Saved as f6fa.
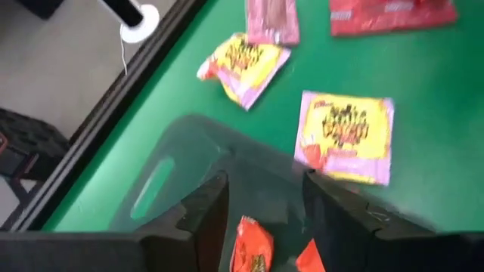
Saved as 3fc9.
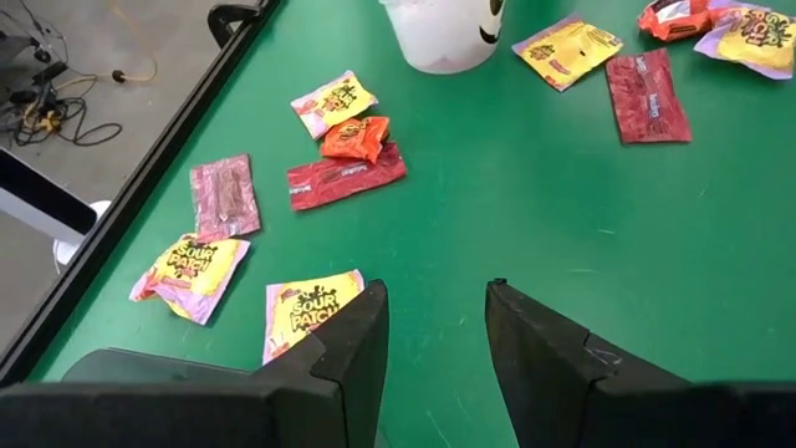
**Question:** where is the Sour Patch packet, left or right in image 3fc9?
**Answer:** right

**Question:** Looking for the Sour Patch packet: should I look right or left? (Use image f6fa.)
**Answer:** right

